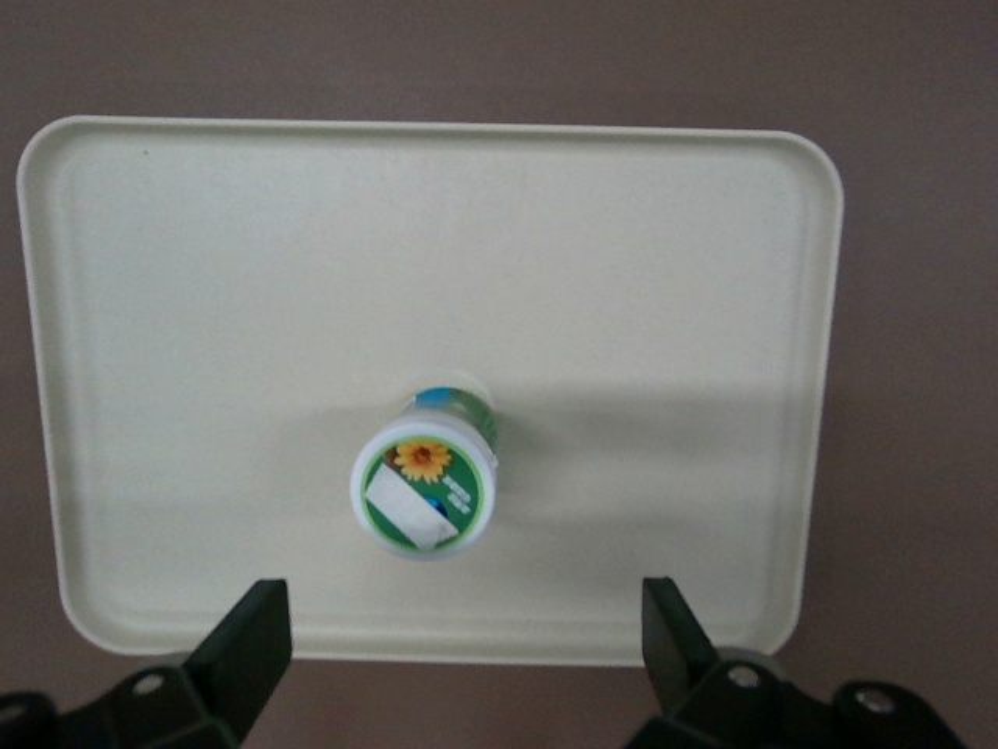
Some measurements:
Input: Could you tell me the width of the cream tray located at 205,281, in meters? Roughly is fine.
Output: about 0.28m
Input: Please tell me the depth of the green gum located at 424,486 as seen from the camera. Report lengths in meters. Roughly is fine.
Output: about 0.22m
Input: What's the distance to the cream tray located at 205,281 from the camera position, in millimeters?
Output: about 294mm
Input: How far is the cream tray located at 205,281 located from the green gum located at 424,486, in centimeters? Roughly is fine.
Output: about 16cm
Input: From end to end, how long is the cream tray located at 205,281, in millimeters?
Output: about 391mm
